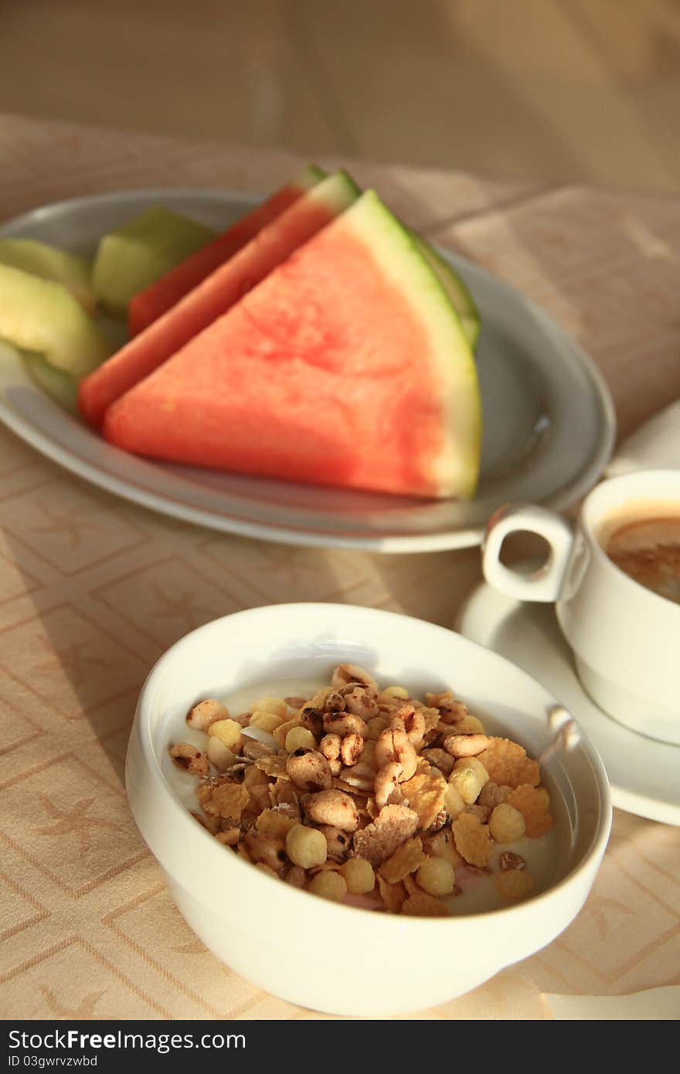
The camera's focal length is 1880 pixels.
how far away is point (259, 389) from the camera in this shot
about 73.8 cm
Where along the depth axis is the cereal in bowl seen at (372, 796), counting from the camera?
about 51.4 cm
From this vantage point, how far off is point (97, 780)?
about 56.0 cm
Which one is farther, camera-wise: point (99, 644) or the white bowl seen at (306, 922)?
point (99, 644)
distance from camera to point (296, 623)?
about 56.2 cm
depth from camera for the melon slice seen at (325, 375)
about 73.9 cm
Checking: how far is the watermelon rind seen at (440, 334) from the melon slice seen at (325, 375)?
about 4.7 cm
